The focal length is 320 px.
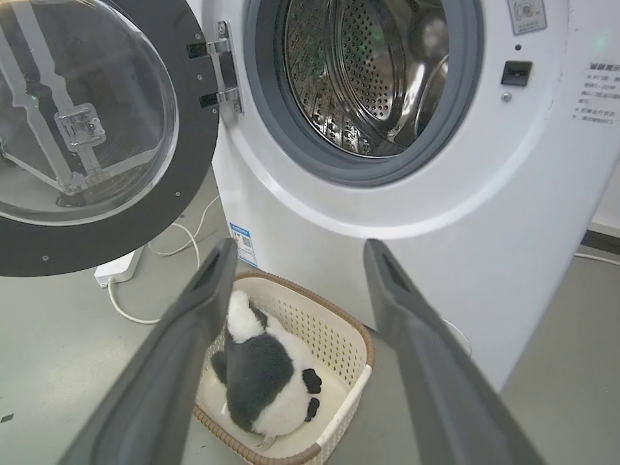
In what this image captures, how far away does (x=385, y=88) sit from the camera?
2.462ft

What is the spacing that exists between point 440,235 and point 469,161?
99 millimetres

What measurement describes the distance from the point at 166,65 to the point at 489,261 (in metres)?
0.515

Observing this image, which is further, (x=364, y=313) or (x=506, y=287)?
(x=364, y=313)

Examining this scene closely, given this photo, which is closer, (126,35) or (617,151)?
(617,151)

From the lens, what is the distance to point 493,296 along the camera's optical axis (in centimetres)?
41.7

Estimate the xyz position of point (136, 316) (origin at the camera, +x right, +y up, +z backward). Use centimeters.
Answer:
(-40.9, -19.7, -72.1)

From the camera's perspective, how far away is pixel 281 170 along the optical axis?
0.566m

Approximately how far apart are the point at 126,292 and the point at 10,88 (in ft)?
1.866

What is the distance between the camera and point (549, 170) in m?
0.308

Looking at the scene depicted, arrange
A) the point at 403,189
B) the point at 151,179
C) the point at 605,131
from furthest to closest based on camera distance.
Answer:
the point at 151,179 → the point at 403,189 → the point at 605,131

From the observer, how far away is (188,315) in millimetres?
77

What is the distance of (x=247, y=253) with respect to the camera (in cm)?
77.0

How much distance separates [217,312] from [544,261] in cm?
38.9

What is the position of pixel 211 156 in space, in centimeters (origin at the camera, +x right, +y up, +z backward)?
(-17.7, 13.7, -55.5)

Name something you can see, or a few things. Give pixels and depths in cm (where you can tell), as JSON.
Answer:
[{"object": "washing machine", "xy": [461, 212], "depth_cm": 38.9}, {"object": "blue sticker", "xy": [243, 243]}]

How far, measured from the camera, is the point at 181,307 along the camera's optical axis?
0.080m

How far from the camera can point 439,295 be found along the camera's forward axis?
46.9 centimetres
